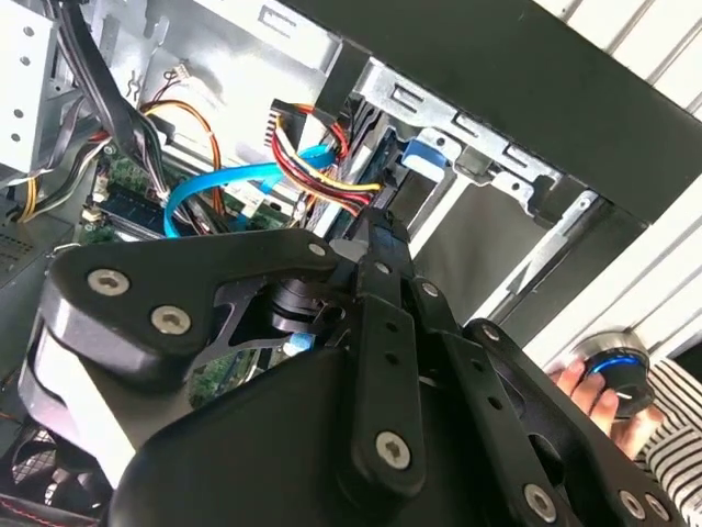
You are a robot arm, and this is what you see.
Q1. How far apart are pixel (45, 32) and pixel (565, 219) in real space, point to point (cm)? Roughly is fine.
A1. 20 cm.

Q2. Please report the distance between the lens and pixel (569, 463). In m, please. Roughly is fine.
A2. 0.09 m.

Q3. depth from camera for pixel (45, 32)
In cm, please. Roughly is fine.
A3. 14 cm.

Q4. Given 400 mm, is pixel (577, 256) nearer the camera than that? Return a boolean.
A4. True

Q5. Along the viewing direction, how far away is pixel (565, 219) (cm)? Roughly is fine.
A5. 17 cm.

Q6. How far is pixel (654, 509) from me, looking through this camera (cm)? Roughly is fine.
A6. 8 cm.

